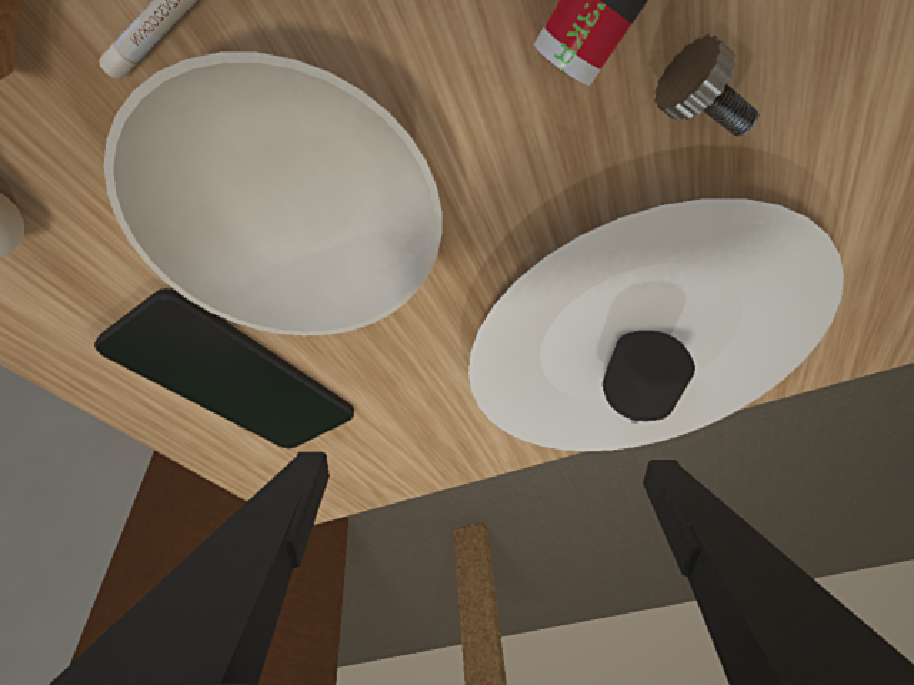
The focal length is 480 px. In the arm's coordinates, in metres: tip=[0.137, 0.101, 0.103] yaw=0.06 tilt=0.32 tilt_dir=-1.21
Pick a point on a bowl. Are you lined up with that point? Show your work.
Bowl: pixel (273, 193)
Where the gripper would land: (454, 228)
Gap right in the picture ≈ -0.083 m
Gap up in the picture ≈ 0.024 m
Picture right, in the arm's axes = (cos(yaw), sin(yaw)) = (cos(0.06), sin(0.06)) = (0.998, 0.060)
Picture up, in the arm's axes = (-sin(yaw), cos(yaw)) = (-0.060, 0.998)
Move = gap right × picture right + gap up × picture up = -0.083 × (0.998, 0.060) + 0.024 × (-0.060, 0.998) = (-0.084, 0.019) m
New position = tip + move = (0.137, 0.101) + (-0.084, 0.019) = (0.053, 0.120) m
Distance to move = √((-0.084)² + 0.019²) = 0.086 m
Lined up (within 0.02 m)? 0.086 ≥ 0.02, so no
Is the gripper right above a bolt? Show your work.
Bolt: pixel (701, 84)
Where the gripper would land: (454, 228)
Gap right in the picture ≈ 0.088 m
Gap up in the picture ≈ 0.076 m
Picture right, in the arm's axes = (cos(yaw), sin(yaw)) = (cos(0.06), sin(0.06)) = (0.998, 0.060)
Picture up, in the arm's axes = (-sin(yaw), cos(yaw)) = (-0.060, 0.998)
Move = gap right × picture right + gap up × picture up = 0.088 × (0.998, 0.060) + 0.076 × (-0.060, 0.998) = (0.083, 0.081) m
New position = tip + move = (0.137, 0.101) + (0.083, 0.081) = (0.220, 0.182) m
Distance to move = √(0.083² + 0.081²) = 0.116 m
Lined up (within 0.02 m)? 0.116 ≥ 0.02, so no
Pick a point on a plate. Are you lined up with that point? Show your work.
Plate: pixel (674, 284)
Where the gripper would land: (454, 228)
Gap right in the picture ≈ 0.129 m
Gap up in the picture ≈ -0.041 m
Picture right, in the arm's axes = (cos(yaw), sin(yaw)) = (cos(0.06), sin(0.06)) = (0.998, 0.060)
Picture up, in the arm's axes = (-sin(yaw), cos(yaw)) = (-0.060, 0.998)
Move = gap right × picture right + gap up × picture up = 0.129 × (0.998, 0.060) + (-0.041) × (-0.060, 0.998) = (0.131, -0.033) m
New position = tip + move = (0.137, 0.101) + (0.131, -0.033) = (0.268, 0.068) m
Distance to move = √(0.131² + (-0.033)²) = 0.135 m
Lined up (within 0.02 m)? 0.135 ≥ 0.02, so no
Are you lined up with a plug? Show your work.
Plug: pixel (647, 376)
Where the gripper would land: (454, 228)
Gap right in the picture ≈ 0.110 m
Gap up in the picture ≈ -0.076 m
Picture right, in the arm's axes = (cos(yaw), sin(yaw)) = (cos(0.06), sin(0.06)) = (0.998, 0.060)
Picture up, in the arm's axes = (-sin(yaw), cos(yaw)) = (-0.060, 0.998)
Move = gap right × picture right + gap up × picture up = 0.110 × (0.998, 0.060) + (-0.076) × (-0.060, 0.998) = (0.114, -0.069) m
New position = tip + move = (0.137, 0.101) + (0.114, -0.069) = (0.251, 0.032) m
Distance to move = √(0.114² + (-0.069)²) = 0.133 m
Lined up (within 0.02 m)? 0.133 ≥ 0.02, so no
